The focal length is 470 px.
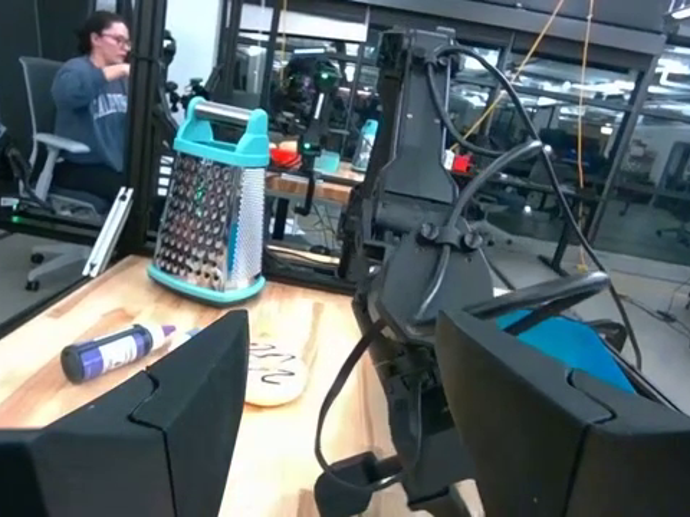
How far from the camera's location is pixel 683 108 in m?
4.611

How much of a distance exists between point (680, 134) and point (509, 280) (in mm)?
2459

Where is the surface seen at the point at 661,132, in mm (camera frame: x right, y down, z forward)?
(3029, -1207, 4673)

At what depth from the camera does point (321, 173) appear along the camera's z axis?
1.862 meters

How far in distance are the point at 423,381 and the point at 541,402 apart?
213mm

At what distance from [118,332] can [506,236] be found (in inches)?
199.91

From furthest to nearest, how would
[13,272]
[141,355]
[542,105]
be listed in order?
[542,105], [13,272], [141,355]

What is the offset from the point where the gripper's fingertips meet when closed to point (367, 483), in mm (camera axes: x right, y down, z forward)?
(13, 134, 208)

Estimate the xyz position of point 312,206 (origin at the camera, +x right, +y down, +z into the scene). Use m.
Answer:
(-0.121, -0.192, 1.709)

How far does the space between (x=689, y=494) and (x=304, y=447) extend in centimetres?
37.9

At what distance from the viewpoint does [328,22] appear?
11.629ft

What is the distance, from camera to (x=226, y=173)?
1.878 feet

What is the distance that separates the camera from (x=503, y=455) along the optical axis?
3.18 inches

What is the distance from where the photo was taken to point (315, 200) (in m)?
1.692

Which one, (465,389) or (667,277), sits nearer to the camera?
(465,389)

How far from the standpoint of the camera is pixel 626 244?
4.937m

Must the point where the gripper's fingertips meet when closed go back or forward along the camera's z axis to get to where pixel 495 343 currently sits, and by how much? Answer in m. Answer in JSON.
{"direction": "back", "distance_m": 0.022}

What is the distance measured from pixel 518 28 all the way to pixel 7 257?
4.164m

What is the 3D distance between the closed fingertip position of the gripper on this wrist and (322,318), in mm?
542

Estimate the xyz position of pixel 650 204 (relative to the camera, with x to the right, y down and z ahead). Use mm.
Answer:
(3018, -536, 4834)

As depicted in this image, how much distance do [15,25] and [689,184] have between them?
5.781 meters

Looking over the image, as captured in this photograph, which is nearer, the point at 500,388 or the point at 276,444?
the point at 500,388

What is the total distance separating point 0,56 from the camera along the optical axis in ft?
8.415

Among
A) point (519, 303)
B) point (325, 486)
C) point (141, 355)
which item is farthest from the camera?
point (141, 355)

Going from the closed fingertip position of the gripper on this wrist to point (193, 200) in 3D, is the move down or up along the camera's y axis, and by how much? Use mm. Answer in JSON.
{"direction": "up", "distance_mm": 93}

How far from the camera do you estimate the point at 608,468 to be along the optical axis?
5.8 centimetres

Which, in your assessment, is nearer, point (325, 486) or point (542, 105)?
point (325, 486)
